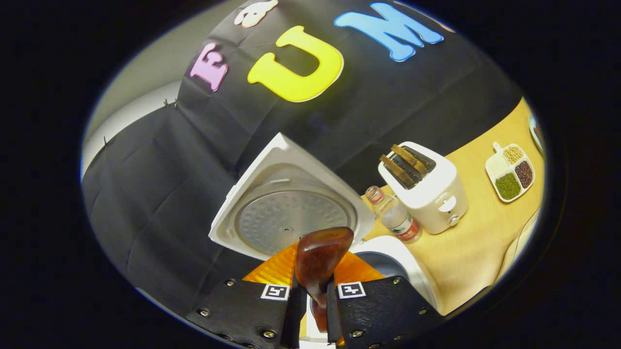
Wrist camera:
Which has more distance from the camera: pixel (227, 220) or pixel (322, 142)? Pixel (322, 142).
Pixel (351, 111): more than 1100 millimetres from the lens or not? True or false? False.
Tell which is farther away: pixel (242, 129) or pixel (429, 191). Pixel (242, 129).
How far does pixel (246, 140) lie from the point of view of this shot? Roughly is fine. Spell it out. Six hundred seventy-three millimetres.
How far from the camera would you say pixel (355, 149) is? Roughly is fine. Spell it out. Five hundred fifty millimetres.
